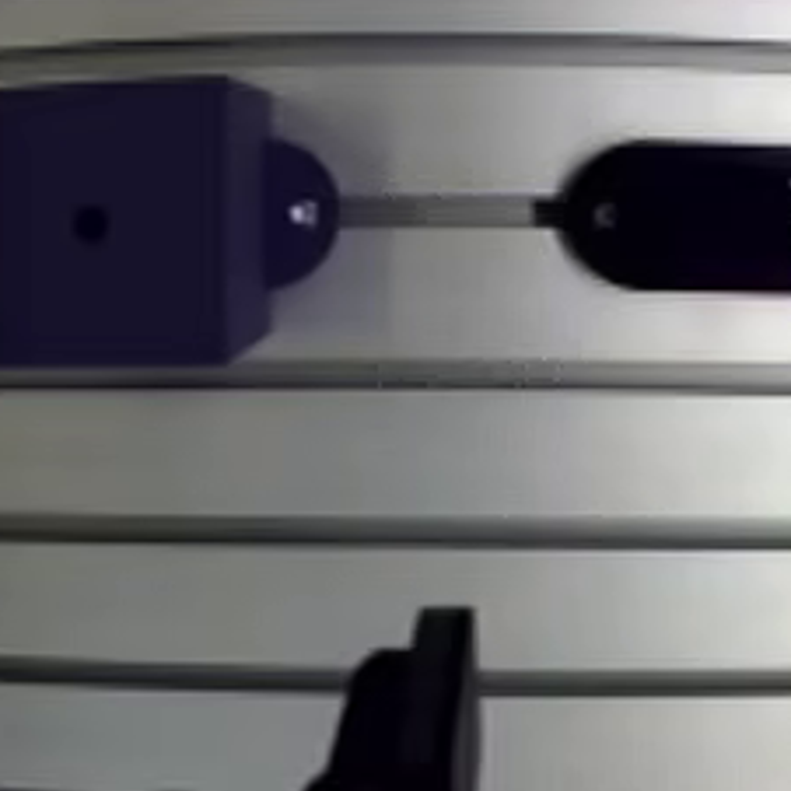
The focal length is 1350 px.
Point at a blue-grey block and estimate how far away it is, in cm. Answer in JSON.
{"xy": [110, 225], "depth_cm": 33.0}
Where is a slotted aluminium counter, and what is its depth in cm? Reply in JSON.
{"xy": [635, 460], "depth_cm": 42.0}
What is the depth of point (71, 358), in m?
0.34
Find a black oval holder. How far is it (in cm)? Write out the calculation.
Location: (670, 211)
Endpoints: (722, 293), (726, 146)
Size in the image = √((726 - 722)² + (293 - 146)²) = 147 px
Actual size ≈ 4.5 cm
Distance = focal length × actual size / size in the image = 1350 × 4.5 / 147 = 41.3 cm
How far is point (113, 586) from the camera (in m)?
0.42
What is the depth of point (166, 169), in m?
0.33
